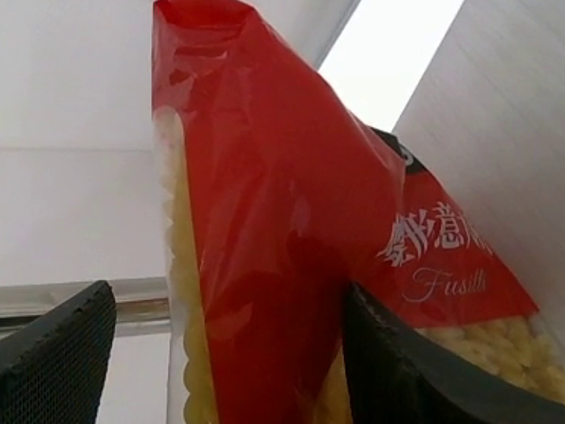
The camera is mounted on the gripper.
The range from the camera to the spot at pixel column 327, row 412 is 134 mm.
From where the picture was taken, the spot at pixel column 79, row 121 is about 451 mm away.
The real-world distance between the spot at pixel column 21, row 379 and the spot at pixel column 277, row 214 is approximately 65 mm.
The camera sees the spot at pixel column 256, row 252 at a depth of 131 mm.
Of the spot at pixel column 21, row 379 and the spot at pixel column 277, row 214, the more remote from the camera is the spot at pixel column 277, row 214.
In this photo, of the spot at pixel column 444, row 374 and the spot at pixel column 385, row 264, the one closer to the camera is the spot at pixel column 444, row 374.
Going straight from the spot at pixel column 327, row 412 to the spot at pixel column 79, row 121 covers 376 mm.
